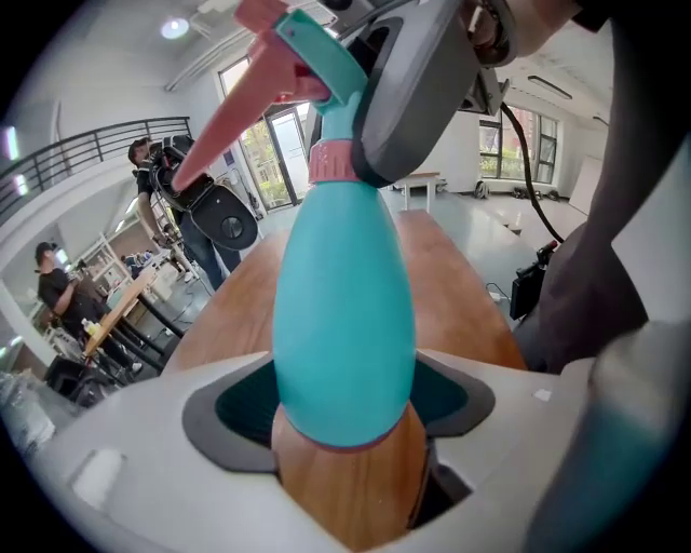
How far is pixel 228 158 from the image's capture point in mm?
3048

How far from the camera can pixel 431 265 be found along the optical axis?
291 millimetres

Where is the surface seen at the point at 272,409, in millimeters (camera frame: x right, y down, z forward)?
(-48, 92, 83)

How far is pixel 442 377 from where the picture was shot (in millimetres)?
69

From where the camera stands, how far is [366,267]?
0.236 ft

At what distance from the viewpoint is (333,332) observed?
0.068m

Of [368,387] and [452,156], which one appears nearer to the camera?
[368,387]

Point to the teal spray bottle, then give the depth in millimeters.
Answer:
[343, 314], 68 millimeters

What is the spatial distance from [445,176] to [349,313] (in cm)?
441.0

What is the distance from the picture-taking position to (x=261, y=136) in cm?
301.8

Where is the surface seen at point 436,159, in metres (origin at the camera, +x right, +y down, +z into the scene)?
(2.032, -2.493, 2.915)

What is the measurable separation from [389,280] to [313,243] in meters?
0.040

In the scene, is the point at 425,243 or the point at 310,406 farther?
the point at 425,243

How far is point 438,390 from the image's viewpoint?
7.0cm

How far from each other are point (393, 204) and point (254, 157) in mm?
3652

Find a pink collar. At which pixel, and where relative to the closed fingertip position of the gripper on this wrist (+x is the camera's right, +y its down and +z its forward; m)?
[333,163], offset (-0.014, -0.109, -0.035)

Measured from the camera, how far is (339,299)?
0.226ft

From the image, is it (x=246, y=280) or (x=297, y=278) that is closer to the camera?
(x=297, y=278)

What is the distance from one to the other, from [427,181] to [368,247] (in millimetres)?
1296

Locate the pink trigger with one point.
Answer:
(221, 124)
